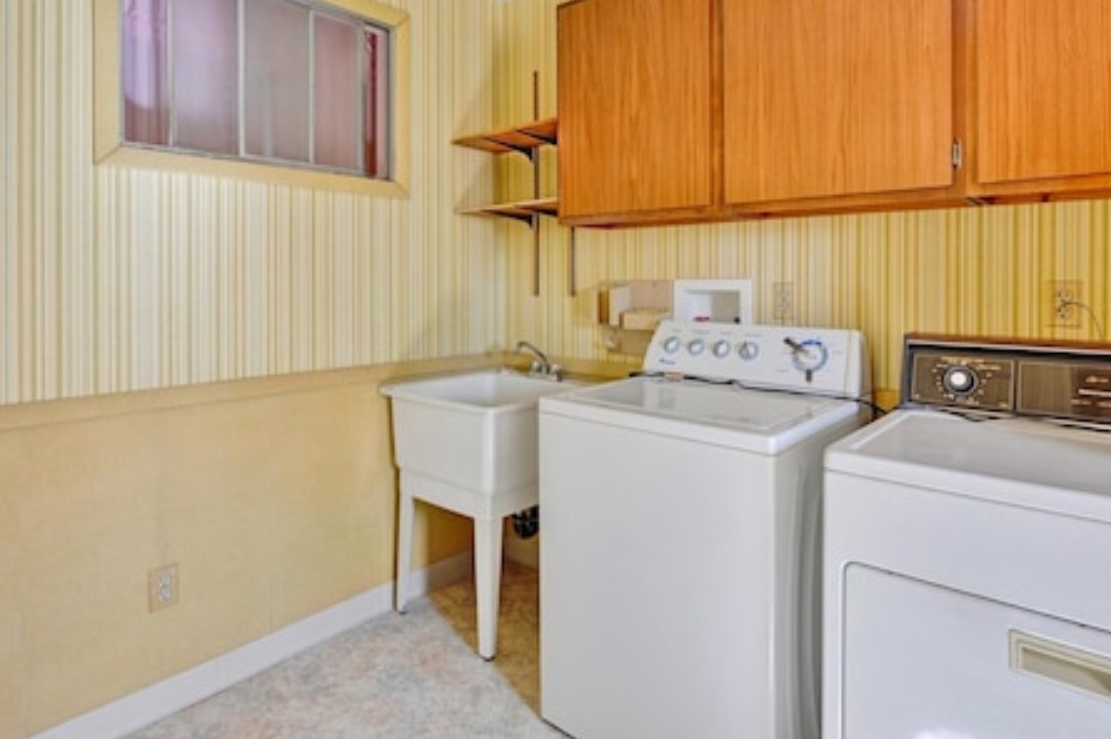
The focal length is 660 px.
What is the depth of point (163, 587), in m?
1.919
